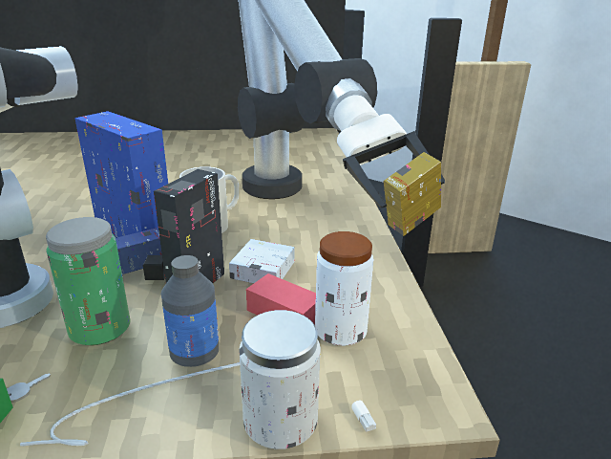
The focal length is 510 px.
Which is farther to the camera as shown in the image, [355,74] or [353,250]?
[355,74]

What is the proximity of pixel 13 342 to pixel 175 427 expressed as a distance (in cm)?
27.2

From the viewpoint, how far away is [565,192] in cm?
247.4

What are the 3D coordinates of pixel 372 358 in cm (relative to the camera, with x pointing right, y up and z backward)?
(8.5, -16.2, -64.0)

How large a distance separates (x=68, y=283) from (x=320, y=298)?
30.2 centimetres

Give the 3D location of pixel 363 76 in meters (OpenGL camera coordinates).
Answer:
(0.096, 0.254, -0.844)

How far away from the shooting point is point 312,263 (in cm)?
83.8

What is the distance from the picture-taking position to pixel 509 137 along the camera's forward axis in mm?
2082

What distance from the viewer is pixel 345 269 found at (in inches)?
23.62

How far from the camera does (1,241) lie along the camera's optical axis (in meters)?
0.66

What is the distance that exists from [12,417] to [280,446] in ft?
0.96

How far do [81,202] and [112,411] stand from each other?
1.943ft

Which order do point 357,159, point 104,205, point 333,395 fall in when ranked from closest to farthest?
point 333,395
point 357,159
point 104,205

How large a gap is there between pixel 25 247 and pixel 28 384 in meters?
0.36

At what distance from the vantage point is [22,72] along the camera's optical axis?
70.7 centimetres

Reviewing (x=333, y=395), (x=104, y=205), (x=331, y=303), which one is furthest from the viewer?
(x=104, y=205)

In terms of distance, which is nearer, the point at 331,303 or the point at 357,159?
the point at 331,303

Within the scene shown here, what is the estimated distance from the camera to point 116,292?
63.9 cm

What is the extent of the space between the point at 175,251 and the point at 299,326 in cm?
26.9

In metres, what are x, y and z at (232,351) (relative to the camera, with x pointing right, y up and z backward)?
(-0.093, -0.155, -0.647)

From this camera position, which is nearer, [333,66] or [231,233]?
[333,66]

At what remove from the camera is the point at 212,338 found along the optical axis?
620mm

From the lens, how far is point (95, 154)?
844mm
